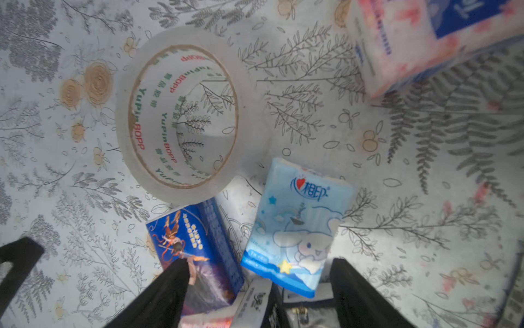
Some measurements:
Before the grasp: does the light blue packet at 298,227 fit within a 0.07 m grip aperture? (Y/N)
Y
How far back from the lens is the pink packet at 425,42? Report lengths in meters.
around 0.088 m
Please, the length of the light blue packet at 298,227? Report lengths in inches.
around 2.8 in
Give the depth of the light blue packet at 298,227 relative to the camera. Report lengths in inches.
around 4.3 in
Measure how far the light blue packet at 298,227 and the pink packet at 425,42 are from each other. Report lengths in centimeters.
around 10.9 cm
